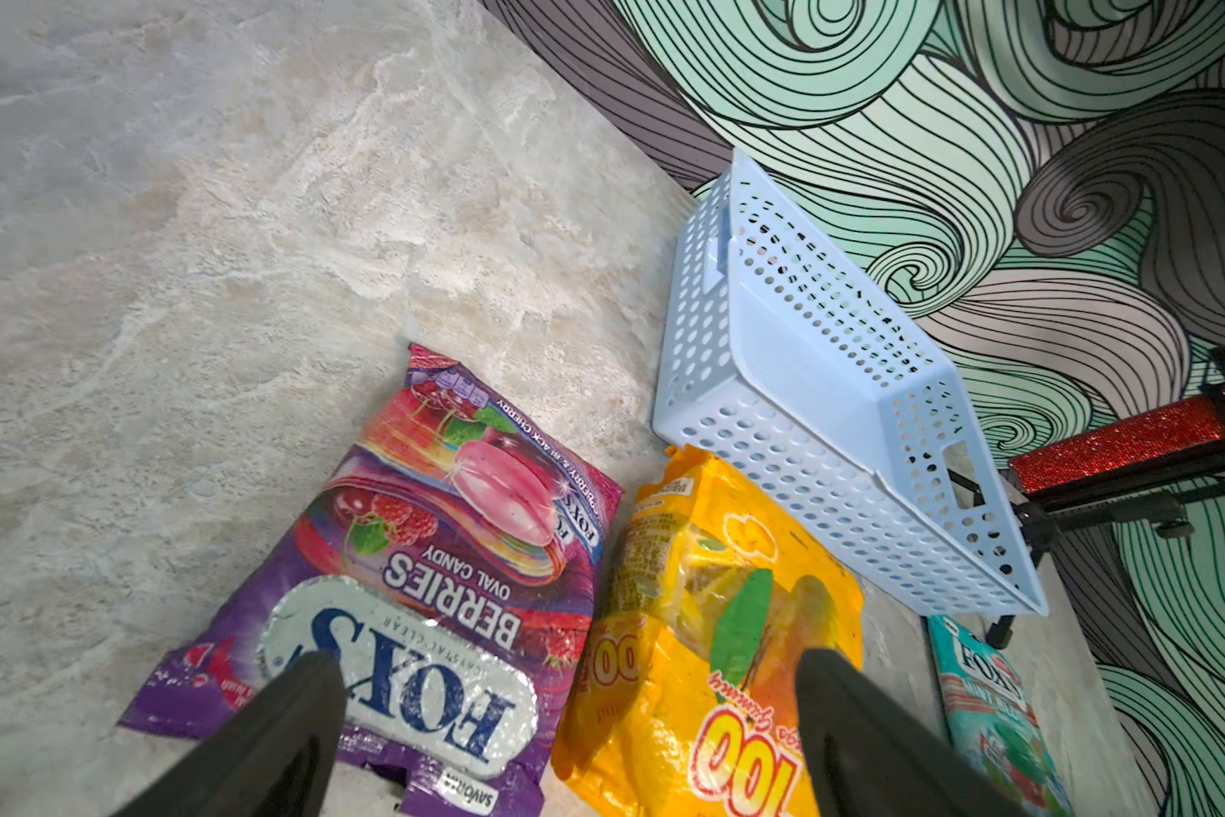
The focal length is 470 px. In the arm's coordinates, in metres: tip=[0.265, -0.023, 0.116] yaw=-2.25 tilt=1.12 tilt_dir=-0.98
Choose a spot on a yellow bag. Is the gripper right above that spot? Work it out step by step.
Yellow bag: pixel (676, 733)
Going straight down, the gripper lands at: (431, 693)
Gap right in the image ≈ 0.092 m
Gap up in the image ≈ -0.011 m
Image right, in the arm's axes = (cos(yaw), sin(yaw)) = (cos(-2.25), sin(-2.25)) = (-0.628, -0.778)
Image up, in the arm's axes = (-sin(yaw), cos(yaw)) = (0.778, -0.628)
Move = gap right · image right + gap up · image up = 0.092 · (-0.628, -0.778) + (-0.011) · (0.778, -0.628) = (-0.066, -0.065) m
Target = tip + move = (0.265, -0.023) + (-0.066, -0.065) = (0.199, -0.088) m
Distance to move = √((-0.066)² + (-0.065)²) = 0.093 m
Lined up (within 0.02 m)? 0.093 ≥ 0.02, so no
